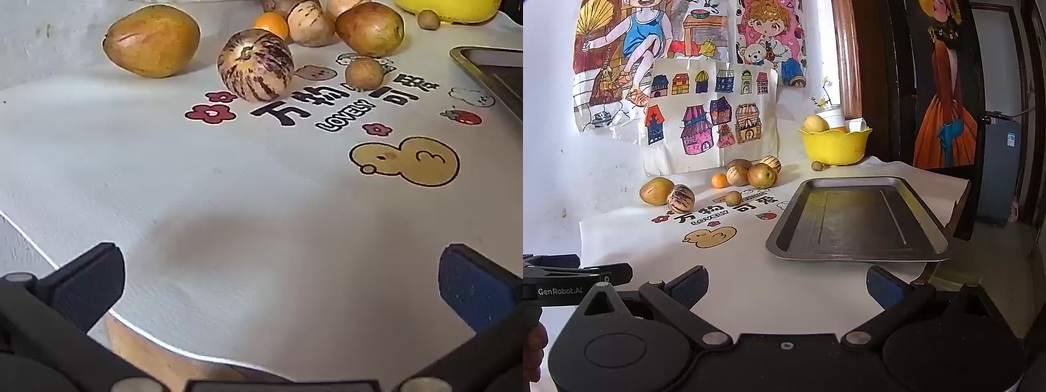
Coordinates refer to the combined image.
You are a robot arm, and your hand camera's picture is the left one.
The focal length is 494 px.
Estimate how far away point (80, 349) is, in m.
0.07
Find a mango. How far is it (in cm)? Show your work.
Position in the image: (152, 40)
Opposite edges: (115, 21), (191, 59)
Apparent size = √((191 - 115)² + (59 - 21)²) = 85 px
Real size ≈ 6.2 cm
Depth = focal length · real size / apparent size = 494 · 6.2 / 85 = 36.0 cm
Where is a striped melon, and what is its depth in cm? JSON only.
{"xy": [255, 64], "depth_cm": 30.7}
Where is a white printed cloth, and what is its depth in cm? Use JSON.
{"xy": [211, 199], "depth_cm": 22.2}
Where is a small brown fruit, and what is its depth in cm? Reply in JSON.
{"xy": [364, 73], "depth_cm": 36.6}
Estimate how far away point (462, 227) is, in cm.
21.5
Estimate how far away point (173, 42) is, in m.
0.34
